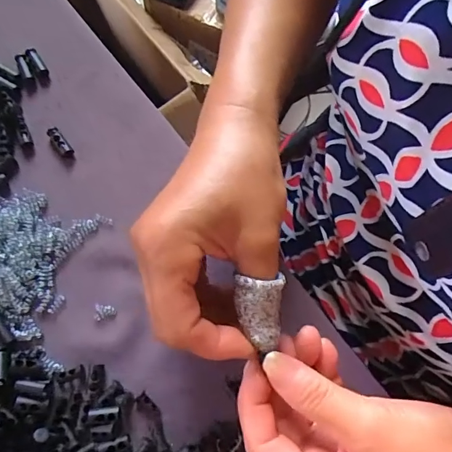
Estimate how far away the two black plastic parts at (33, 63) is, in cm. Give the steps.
Opposite edges: (27, 48), (44, 77)
True size ≈ 2.6 cm
Apparent size = √((44 - 27)² + (77 - 48)²) = 34 px
Focal length ≈ 440 px
Depth = focal length · true size / apparent size = 440 · 2.6 / 34 = 33.6 cm
